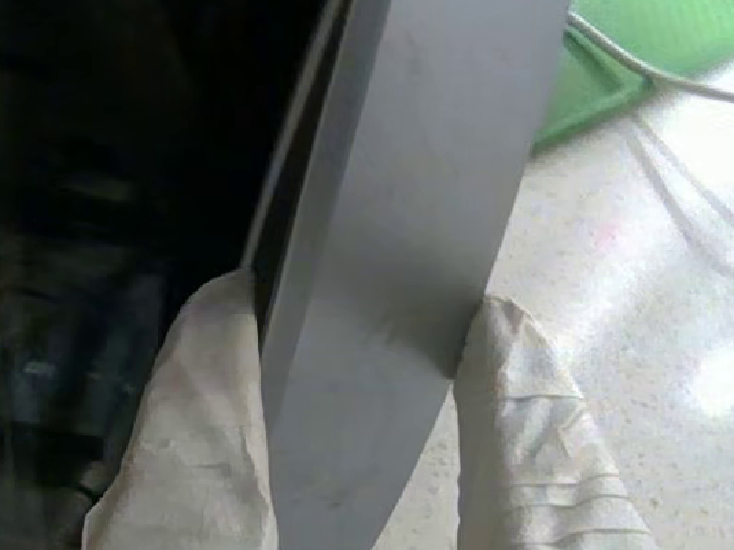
**What is the true 3D distance from the point at <708, 458> to the point at <682, 312>, in centimeters? Format: JSON**
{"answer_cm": 9.0}

**Camera-wise, the point at <682, 312> or the point at <708, 458>, which is closer? Format: JSON**
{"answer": "point at <708, 458>"}

**In this image, which is closer: the point at <568, 254> or the point at <720, 486>? Format: JSON**
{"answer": "point at <720, 486>"}

**farther from camera: the point at <664, 176> or the point at <633, 388>? Format: JSON**
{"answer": "point at <664, 176>"}

**distance from camera to the point at <689, 388>, in centimeters? Format: JSON**
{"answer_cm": 43.2}

